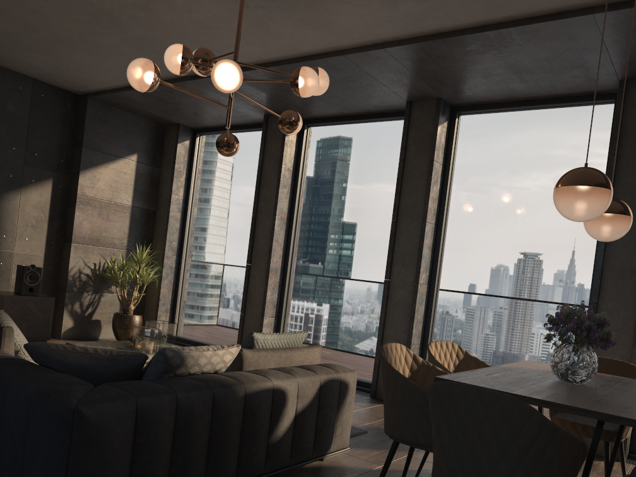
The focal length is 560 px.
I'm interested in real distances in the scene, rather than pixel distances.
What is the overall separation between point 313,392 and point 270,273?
11.6 feet

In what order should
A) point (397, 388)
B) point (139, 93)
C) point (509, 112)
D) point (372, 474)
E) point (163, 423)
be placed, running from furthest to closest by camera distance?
point (139, 93)
point (509, 112)
point (372, 474)
point (397, 388)
point (163, 423)

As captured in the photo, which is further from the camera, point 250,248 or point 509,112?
point 250,248

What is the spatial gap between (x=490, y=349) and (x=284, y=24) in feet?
11.1

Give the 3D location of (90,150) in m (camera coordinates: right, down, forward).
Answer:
(-2.84, -1.09, 7.08)

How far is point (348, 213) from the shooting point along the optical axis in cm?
633

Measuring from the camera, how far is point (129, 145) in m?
7.52

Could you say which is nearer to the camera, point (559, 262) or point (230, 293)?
point (559, 262)

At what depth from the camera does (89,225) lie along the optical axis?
7097 millimetres

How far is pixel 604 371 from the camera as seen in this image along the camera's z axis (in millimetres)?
3617

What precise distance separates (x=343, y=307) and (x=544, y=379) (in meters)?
3.62

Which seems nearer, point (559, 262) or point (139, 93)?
point (559, 262)

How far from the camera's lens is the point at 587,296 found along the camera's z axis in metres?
4.78

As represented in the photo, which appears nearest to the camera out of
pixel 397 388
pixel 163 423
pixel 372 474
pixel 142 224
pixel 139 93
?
pixel 163 423

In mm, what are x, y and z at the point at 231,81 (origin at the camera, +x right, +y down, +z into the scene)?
(-504, -912, 3358)

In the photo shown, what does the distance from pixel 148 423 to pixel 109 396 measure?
20cm

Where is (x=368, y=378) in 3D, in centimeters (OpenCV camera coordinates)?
(54, 151, 590)

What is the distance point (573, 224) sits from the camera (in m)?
4.93

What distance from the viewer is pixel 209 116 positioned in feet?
23.7

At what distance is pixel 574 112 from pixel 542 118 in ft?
0.88

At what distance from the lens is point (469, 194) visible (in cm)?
554

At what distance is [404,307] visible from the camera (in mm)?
5478

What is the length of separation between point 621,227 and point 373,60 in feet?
8.64
